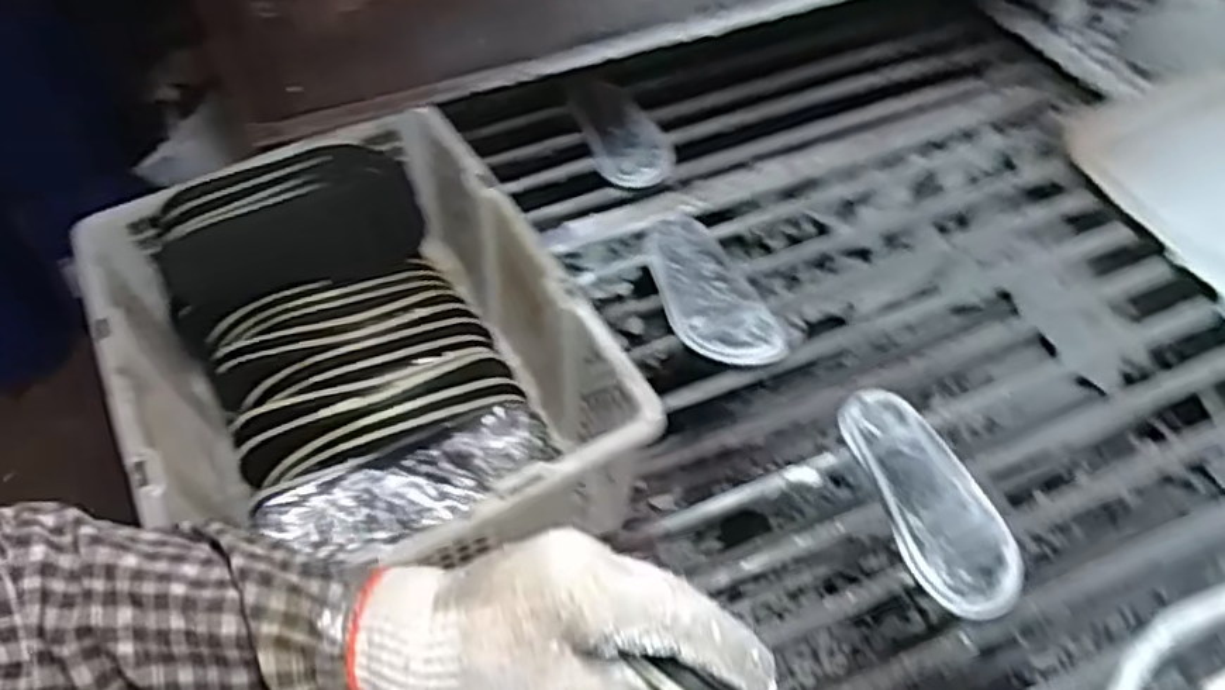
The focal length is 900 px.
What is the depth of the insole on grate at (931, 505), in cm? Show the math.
Endpoints: (850, 395), (1006, 613)
Real size ≈ 24.1 cm
Size in the image = sqrt((1006 - 850)^2 + (613 - 395)^2) = 268 px
Depth = focal length * real size / size in the image = 900 * 24.1 / 268 = 80.9 cm
